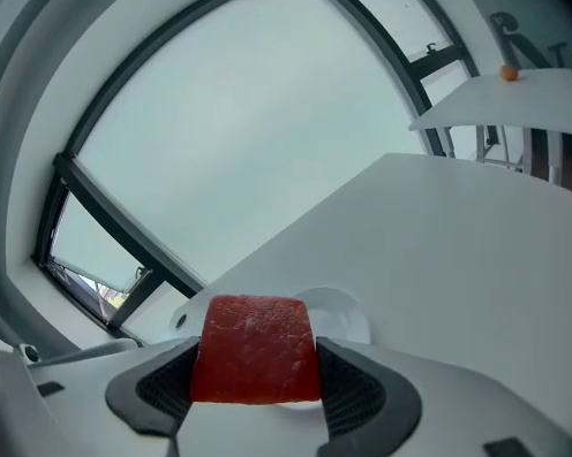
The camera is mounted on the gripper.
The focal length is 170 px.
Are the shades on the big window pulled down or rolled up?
The shade on the big window is pulled down.

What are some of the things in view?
Red block, white plate, tables, chair, windows, small orange object

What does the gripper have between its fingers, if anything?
The gripper has a red, block-shaped object between its fingers.

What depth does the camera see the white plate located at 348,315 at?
18.1 centimeters

